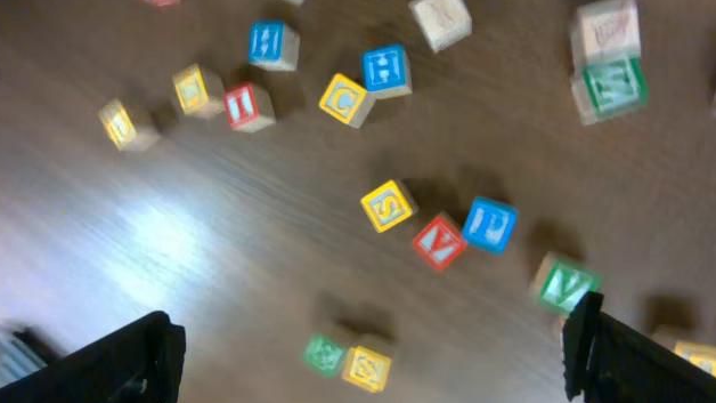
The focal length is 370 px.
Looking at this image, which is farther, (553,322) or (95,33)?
(95,33)

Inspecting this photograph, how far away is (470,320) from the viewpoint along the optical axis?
0.304 metres

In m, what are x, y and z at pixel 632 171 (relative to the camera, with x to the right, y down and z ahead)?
(0.196, -0.021, 0.263)

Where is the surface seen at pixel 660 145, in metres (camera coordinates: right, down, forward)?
(0.211, -0.039, 0.257)

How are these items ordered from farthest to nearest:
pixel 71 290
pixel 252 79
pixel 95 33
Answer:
pixel 71 290, pixel 95 33, pixel 252 79

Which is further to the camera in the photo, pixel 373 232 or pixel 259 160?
pixel 259 160

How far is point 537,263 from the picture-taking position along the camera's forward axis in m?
0.286

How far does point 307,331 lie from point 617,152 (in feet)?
0.966

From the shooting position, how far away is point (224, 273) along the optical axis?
37.1 centimetres

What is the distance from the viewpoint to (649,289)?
26.5 cm

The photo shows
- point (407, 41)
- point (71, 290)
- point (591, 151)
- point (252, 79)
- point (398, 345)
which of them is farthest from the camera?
point (71, 290)

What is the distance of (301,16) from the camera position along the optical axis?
0.327 m

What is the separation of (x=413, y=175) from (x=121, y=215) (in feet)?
1.067

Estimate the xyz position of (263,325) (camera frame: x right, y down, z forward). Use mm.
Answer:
(-92, 122, 362)

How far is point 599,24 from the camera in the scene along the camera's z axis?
0.237 metres

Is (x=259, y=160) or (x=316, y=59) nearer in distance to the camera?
(x=316, y=59)

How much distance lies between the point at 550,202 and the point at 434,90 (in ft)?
0.408

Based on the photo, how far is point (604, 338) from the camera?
79mm

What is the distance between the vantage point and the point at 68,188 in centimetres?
42.6

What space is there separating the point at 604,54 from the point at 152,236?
0.433m

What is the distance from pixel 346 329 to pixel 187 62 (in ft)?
0.992

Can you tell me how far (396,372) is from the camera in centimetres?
32.6

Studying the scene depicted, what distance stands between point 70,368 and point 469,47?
304 millimetres
